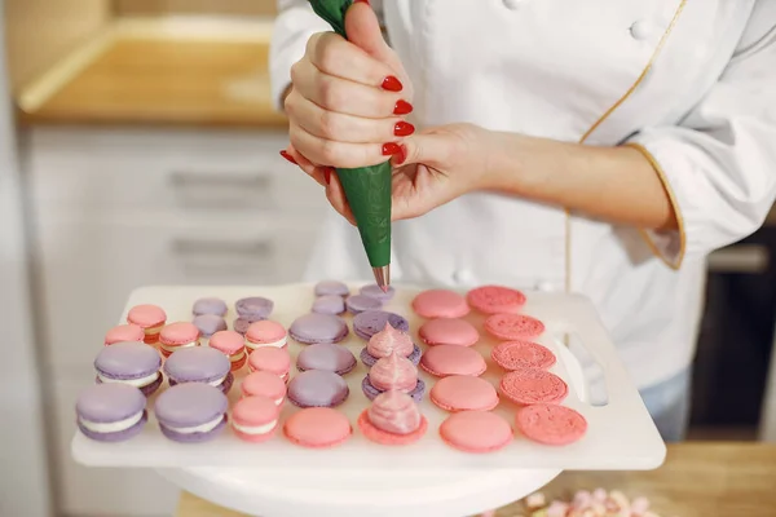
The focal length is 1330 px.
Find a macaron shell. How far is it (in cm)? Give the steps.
Pixel: (476, 432)
Edge pixels: (440, 429), (512, 434)
Apparent span = √((512 - 440)² + (434 - 429)²) = 72 px
Physical span ≈ 4.7 cm
Distance = focal length × physical span / apparent span = 1330 × 4.7 / 72 = 86.8 cm
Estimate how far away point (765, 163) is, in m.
1.020
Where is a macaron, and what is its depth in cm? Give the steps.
Pixel: (192, 411)
Edge pixels: (157, 415), (228, 406)
Apparent span = √((228 - 157)² + (415 - 406)²) = 72 px
Physical span ≈ 4.6 cm
Distance = focal length × physical span / apparent span = 1330 × 4.6 / 72 = 85.0 cm
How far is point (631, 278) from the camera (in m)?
1.164
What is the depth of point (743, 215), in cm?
103.8
